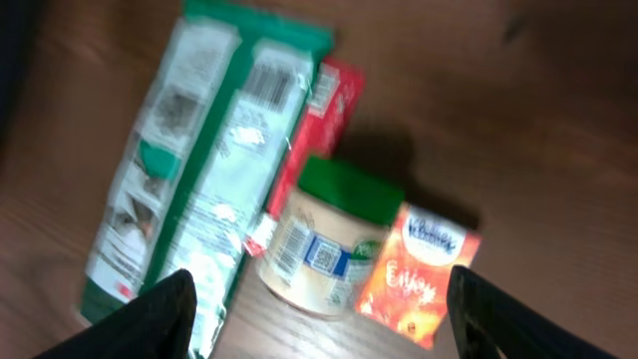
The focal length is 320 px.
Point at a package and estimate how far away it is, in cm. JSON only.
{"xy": [431, 244], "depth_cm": 19.2}
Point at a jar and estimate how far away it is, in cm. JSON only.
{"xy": [315, 265], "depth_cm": 17.5}
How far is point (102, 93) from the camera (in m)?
0.304
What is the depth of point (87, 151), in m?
0.303
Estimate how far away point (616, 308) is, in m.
0.191
